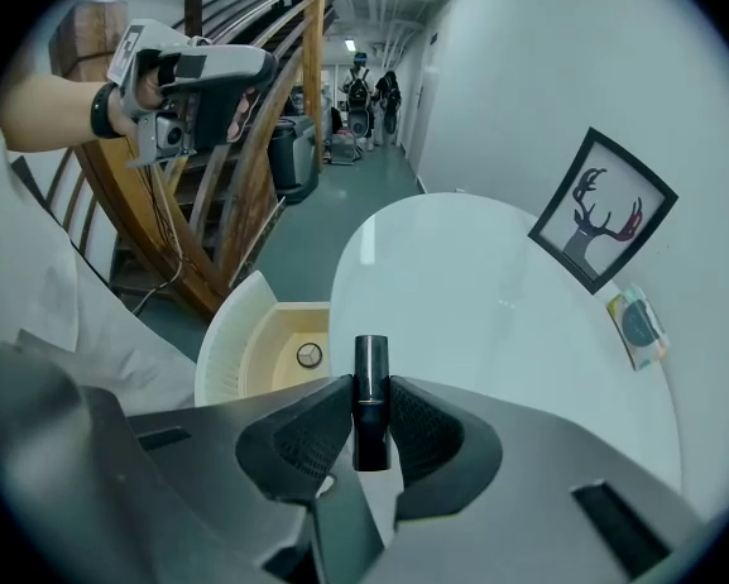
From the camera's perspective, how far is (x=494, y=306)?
0.572 feet

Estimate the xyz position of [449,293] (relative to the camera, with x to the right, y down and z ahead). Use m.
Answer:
(0.085, 0.002, 0.182)

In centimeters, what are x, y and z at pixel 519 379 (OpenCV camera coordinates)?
(13.5, 7.8, 13.0)

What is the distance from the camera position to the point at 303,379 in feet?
1.117

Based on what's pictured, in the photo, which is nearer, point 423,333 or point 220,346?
point 423,333

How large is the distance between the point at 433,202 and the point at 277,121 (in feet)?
5.429

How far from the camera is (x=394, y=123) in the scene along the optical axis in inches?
111.50

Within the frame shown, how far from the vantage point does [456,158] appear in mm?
1108

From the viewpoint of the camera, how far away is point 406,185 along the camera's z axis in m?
2.010

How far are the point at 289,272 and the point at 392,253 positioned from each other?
3.573 feet

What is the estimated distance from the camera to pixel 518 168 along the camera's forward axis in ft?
1.871

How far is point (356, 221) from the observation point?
1.520 metres

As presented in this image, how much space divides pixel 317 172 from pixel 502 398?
225.6cm

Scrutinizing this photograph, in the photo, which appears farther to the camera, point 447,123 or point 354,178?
point 354,178

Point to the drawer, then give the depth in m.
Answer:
(230, 344), 0.234 m

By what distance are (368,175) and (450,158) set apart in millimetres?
1161

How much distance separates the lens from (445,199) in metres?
0.304

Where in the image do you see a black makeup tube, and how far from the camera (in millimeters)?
(370, 360), 115 millimeters

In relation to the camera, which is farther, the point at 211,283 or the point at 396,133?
the point at 396,133

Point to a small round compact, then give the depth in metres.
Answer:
(308,355), 0.354 metres
